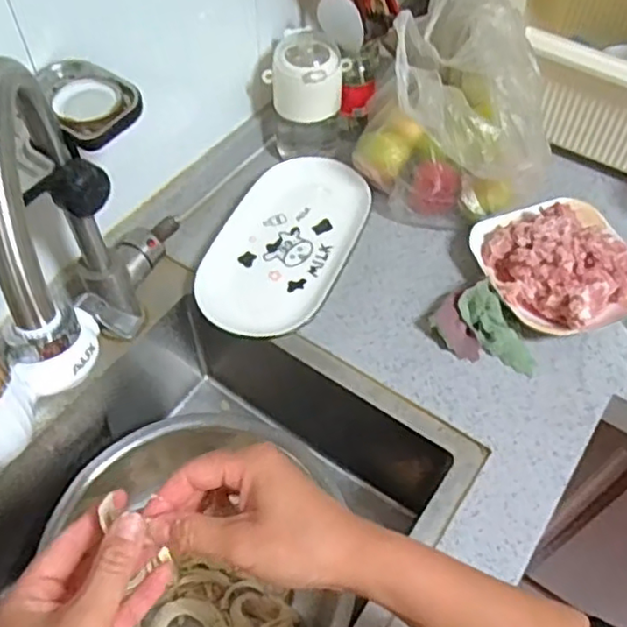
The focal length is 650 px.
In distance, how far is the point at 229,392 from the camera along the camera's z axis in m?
0.86

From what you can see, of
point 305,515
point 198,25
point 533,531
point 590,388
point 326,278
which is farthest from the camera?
point 198,25

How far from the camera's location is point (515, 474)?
621 millimetres

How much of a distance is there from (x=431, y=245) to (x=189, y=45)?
407 mm

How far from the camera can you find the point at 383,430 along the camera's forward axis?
76.4 centimetres

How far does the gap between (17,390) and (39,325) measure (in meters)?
0.04

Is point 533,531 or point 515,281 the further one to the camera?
point 515,281

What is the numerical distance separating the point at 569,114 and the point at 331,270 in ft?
1.21

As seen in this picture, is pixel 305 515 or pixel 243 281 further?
pixel 243 281

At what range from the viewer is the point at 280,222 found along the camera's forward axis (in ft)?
2.63

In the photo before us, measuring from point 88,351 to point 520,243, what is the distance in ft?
1.63

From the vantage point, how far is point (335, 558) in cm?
35.1

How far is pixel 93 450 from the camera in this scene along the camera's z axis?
0.74m

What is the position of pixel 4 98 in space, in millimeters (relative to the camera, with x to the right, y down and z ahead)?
(-186, -130, 391)

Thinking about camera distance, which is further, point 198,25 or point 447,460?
point 198,25

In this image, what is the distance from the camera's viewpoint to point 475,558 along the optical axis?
1.901 ft

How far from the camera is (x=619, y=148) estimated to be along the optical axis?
0.82 metres

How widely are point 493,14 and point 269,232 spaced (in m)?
0.35

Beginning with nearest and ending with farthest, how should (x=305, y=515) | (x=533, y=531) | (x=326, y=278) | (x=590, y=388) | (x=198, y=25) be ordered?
1. (x=305, y=515)
2. (x=533, y=531)
3. (x=590, y=388)
4. (x=326, y=278)
5. (x=198, y=25)

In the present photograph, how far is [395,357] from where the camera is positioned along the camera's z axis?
0.70 m

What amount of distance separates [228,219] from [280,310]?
156 mm

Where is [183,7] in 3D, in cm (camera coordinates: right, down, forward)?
(-16.4, -38.5, 81.6)

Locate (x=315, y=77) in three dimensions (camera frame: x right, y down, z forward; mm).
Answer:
(3, -273, 749)
